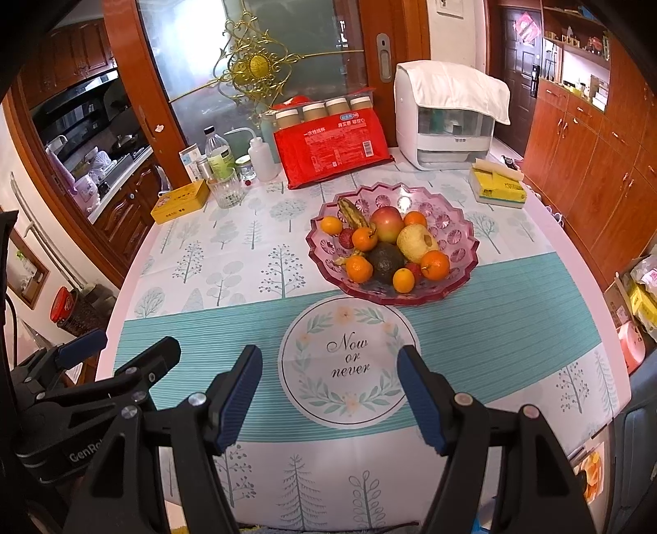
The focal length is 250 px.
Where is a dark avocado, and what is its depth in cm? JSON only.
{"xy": [384, 261], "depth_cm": 36.6}
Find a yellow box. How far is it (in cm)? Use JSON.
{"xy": [499, 187], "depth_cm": 45.1}
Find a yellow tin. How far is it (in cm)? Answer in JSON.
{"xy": [181, 201], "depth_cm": 60.9}
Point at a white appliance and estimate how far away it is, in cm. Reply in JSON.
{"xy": [446, 118], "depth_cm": 46.5}
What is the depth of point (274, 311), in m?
0.403
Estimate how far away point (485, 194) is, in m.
0.472
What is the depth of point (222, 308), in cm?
42.1
